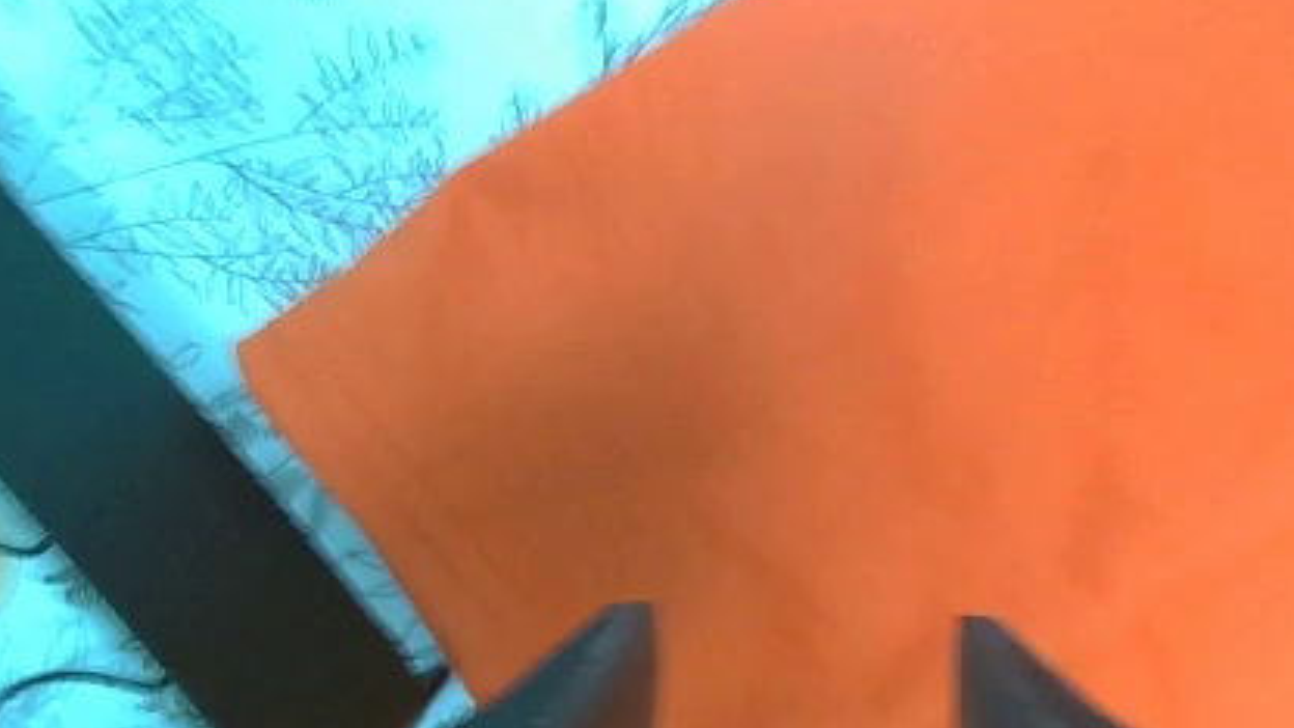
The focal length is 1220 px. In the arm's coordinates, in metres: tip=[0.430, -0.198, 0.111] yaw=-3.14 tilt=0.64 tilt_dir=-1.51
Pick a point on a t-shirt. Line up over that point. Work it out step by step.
T-shirt: pixel (1242, 200)
Going straight down, the gripper lands at: (831, 464)
Gap right in the picture ≈ 0.077 m
Gap up in the picture ≈ 0.053 m
Picture right, in the arm's axes = (cos(yaw), sin(yaw)) = (cos(-3.14), sin(-3.14)) = (-1.000, -0.002)
Picture up, in the arm's axes = (-sin(yaw), cos(yaw)) = (0.002, -1.000)
Move = gap right · picture right + gap up · picture up = 0.077 · (-1.000, -0.002) + 0.053 · (0.002, -1.000) = (-0.077, -0.053) m
Goal = tip + move = (0.430, -0.198) + (-0.077, -0.053) = (0.353, -0.251) m
Distance to move = √((-0.077)² + (-0.053)²) = 0.093 m
Already lined up (within 0.02 m)? 0.093 ≥ 0.02, so no
